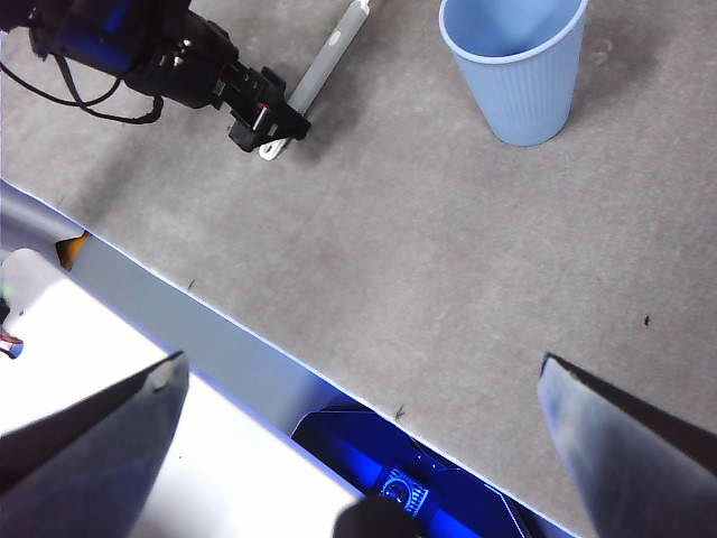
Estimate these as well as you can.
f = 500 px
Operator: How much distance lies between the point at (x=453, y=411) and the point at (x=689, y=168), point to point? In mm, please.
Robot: Around 218 millimeters, point to point.
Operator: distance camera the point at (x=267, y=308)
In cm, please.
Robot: About 40.7 centimeters from the camera.
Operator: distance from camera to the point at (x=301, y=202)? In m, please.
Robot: It's about 0.431 meters away.
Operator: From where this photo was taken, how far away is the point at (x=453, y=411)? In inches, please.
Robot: It's about 12.9 inches away.
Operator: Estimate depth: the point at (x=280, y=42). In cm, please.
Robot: Around 50.9 centimeters.
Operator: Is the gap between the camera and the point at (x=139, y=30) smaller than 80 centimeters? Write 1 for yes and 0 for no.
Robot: 1
